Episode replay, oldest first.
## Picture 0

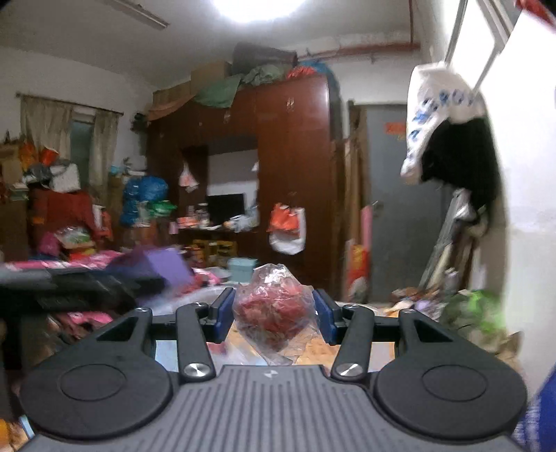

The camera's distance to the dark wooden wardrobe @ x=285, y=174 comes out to 8.0 ft.
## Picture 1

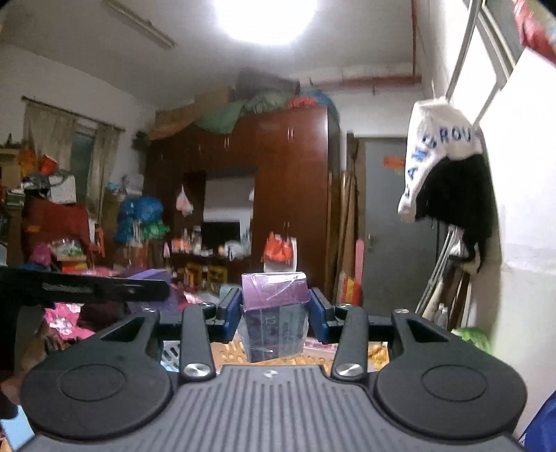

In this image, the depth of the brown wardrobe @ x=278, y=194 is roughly 8.2 ft.
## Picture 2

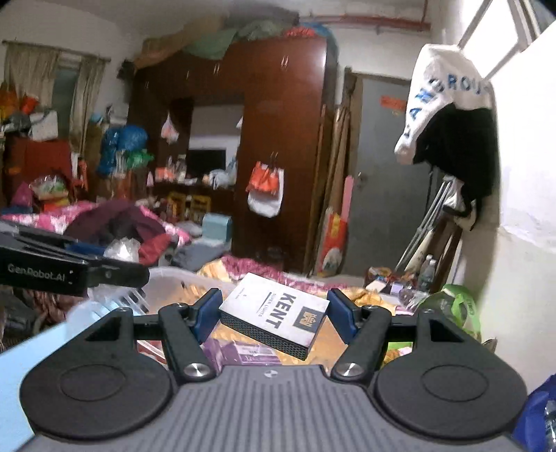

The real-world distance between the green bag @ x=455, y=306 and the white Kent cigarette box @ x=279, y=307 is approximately 1.9 ft.
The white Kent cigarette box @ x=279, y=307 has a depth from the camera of 0.4 ft.
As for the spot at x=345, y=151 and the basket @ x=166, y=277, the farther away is the spot at x=345, y=151.
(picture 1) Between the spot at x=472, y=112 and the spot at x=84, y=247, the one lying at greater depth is the spot at x=84, y=247.
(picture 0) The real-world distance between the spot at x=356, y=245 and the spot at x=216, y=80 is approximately 8.2 ft.
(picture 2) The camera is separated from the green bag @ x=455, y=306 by 1.6 ft.
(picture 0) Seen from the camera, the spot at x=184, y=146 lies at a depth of 9.8 ft.
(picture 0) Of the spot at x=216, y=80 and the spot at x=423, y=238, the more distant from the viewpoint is the spot at x=216, y=80.
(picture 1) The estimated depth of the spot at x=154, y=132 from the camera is 10.9 ft.
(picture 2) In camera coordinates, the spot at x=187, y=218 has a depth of 8.9 ft.
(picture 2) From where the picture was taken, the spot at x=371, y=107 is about 7.1 ft away.
